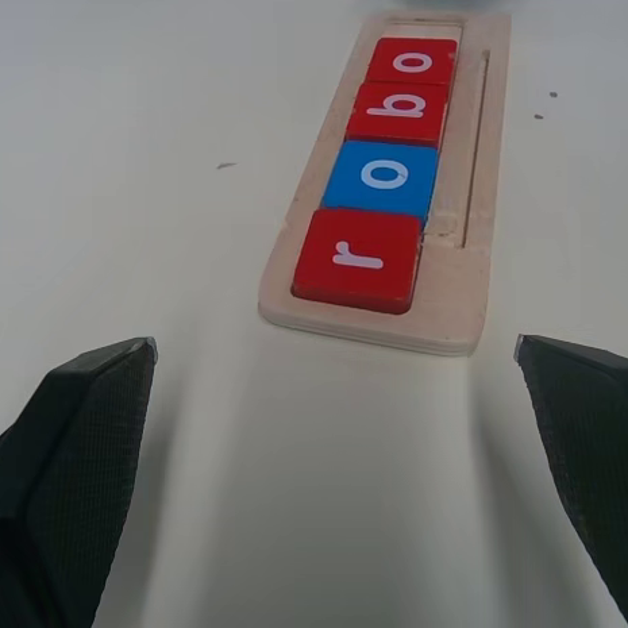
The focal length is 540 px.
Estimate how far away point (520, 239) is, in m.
0.155
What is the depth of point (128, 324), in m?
0.149
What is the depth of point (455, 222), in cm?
15.2
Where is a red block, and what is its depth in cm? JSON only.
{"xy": [358, 255], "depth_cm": 14.1}
